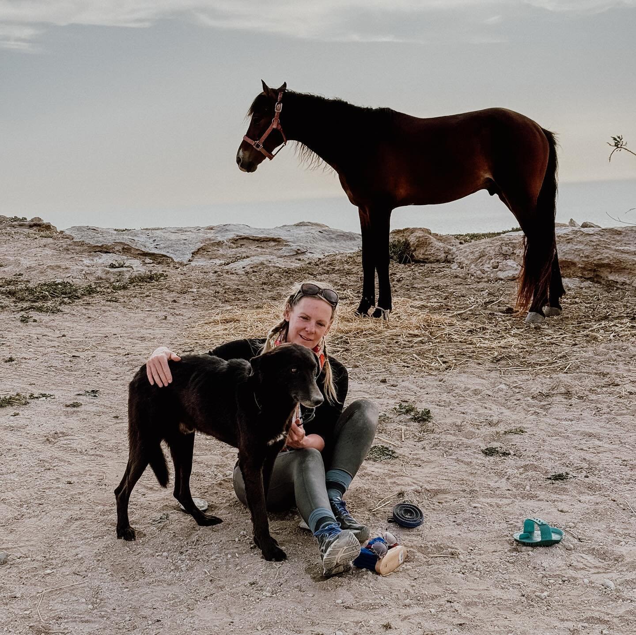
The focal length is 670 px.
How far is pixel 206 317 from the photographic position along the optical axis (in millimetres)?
7520

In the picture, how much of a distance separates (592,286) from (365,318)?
3266mm

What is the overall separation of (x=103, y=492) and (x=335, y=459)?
1.23 metres

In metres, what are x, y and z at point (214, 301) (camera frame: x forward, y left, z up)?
(8.52, 1.32, 0.21)

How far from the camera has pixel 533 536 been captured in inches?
112

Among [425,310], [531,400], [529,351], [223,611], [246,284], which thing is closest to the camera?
[223,611]

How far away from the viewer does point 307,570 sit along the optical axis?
2.61 meters

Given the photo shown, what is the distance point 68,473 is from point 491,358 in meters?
3.59

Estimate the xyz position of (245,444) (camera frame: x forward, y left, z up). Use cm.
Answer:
(263, 29, -50)

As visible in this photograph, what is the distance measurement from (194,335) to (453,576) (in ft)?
14.8

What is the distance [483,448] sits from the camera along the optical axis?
391cm

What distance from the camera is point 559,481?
3473 millimetres

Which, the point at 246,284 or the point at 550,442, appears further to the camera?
the point at 246,284

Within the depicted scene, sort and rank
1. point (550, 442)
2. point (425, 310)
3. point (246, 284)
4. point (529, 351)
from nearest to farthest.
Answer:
point (550, 442)
point (529, 351)
point (425, 310)
point (246, 284)

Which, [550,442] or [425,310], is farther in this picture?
[425,310]

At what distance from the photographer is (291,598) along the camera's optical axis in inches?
95.9

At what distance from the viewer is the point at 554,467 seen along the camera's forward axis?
143 inches

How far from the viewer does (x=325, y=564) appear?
2.50m

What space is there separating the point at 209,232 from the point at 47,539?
10.1 metres

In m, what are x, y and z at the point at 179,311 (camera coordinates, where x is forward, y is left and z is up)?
(7.93, 1.64, 0.07)

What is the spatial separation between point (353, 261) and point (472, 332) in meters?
3.99

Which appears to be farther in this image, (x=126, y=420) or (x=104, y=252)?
(x=104, y=252)

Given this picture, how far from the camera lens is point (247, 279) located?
9664 millimetres
